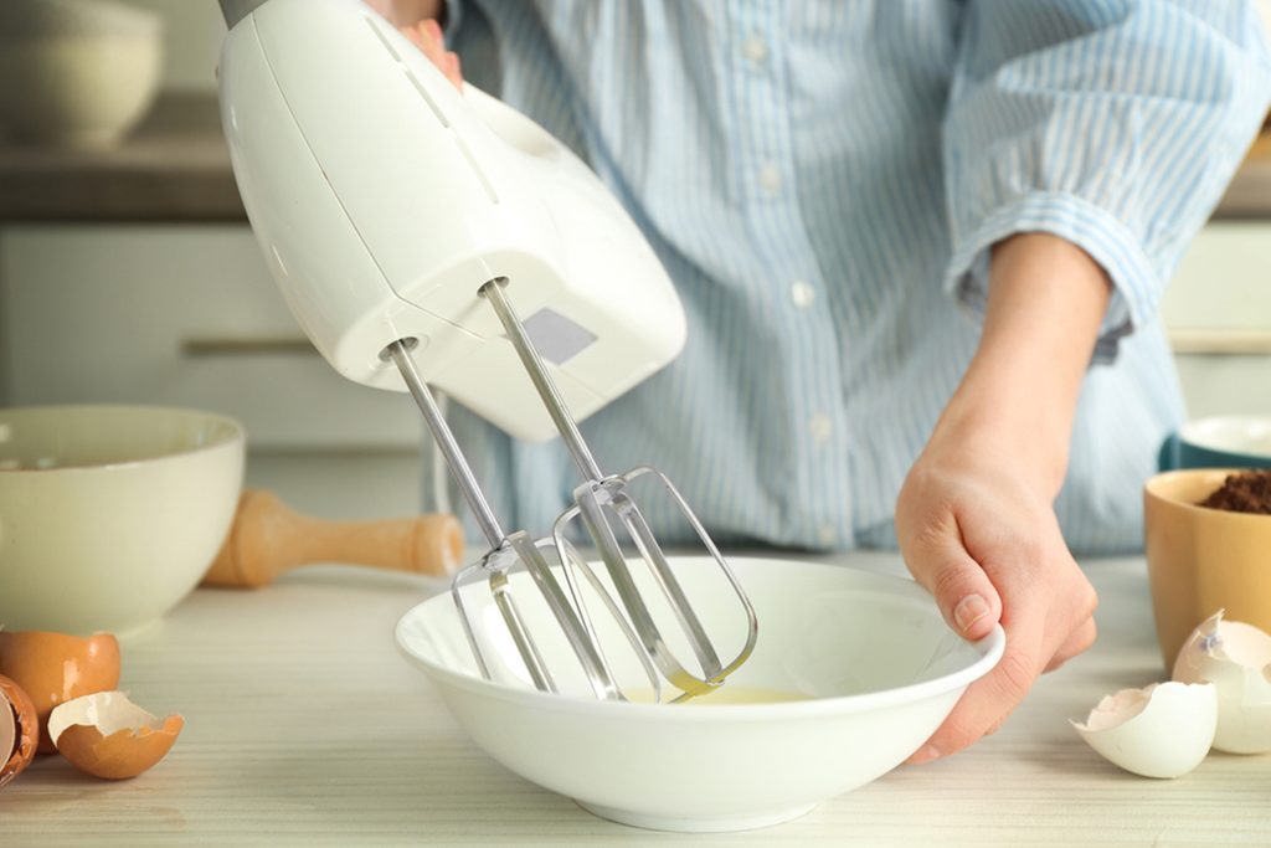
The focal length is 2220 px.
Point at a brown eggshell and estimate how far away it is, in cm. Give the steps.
Position in the image: (111, 735)
Endpoints: (49, 728), (174, 741)
Apparent span = sqrt((174 - 49)^2 + (741 - 728)^2) = 126 px
Physical span: about 4.4 cm
Depth = focal length * physical span / apparent span = 2220 * 4.4 / 126 = 77.5 cm
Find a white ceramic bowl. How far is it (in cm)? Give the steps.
Position in the image: (727, 746)
Endpoints: (468, 731), (997, 659)
Apparent span = sqrt((997 - 468)^2 + (731 - 659)^2) = 534 px
Physical span: about 16.9 cm
Depth = focal length * physical span / apparent span = 2220 * 16.9 / 534 = 70.3 cm
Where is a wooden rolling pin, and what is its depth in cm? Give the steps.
Position in the image: (328, 540)
Endpoints: (221, 545), (463, 543)
Apparent span = sqrt((463 - 221)^2 + (545 - 543)^2) = 242 px
Physical span: about 10.8 cm
Depth = focal length * physical span / apparent span = 2220 * 10.8 / 242 = 99.1 cm
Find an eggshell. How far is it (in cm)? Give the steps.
Position in the image: (1154, 728)
Endpoints: (1081, 736), (1217, 720)
Apparent span = sqrt((1217 - 1081)^2 + (736 - 720)^2) = 137 px
Physical span: about 4.6 cm
Depth = focal length * physical span / apparent span = 2220 * 4.6 / 137 = 74.5 cm
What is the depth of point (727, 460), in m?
1.12
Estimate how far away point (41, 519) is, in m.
0.87
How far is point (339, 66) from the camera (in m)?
0.74
